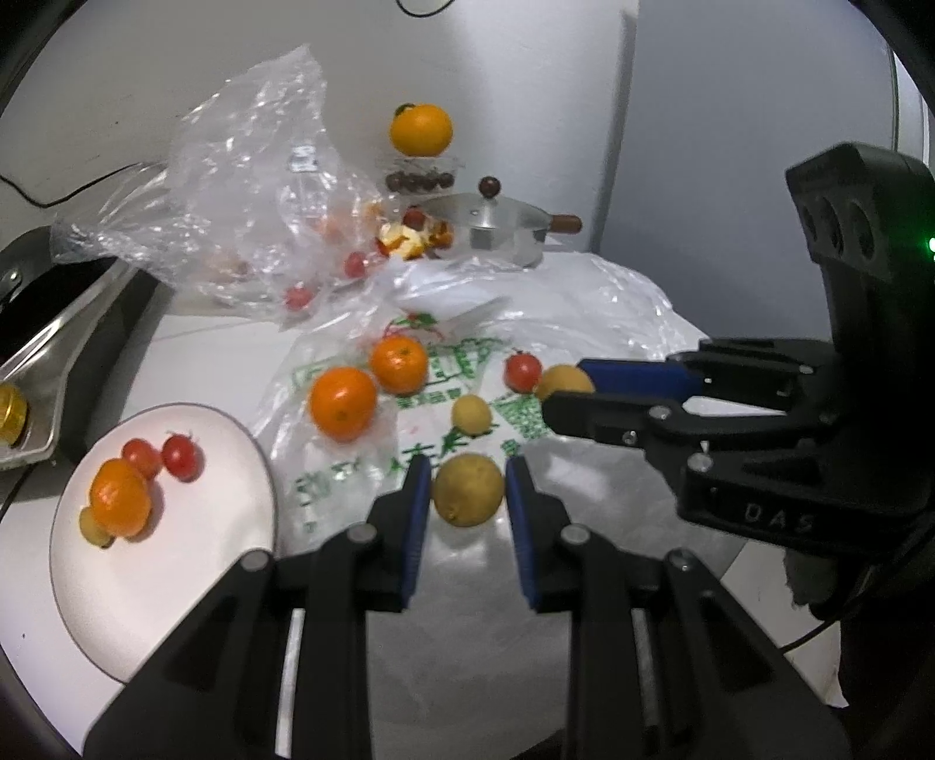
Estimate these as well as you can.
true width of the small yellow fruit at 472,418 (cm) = 2.5
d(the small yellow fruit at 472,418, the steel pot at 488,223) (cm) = 25.8
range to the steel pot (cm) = 38.0
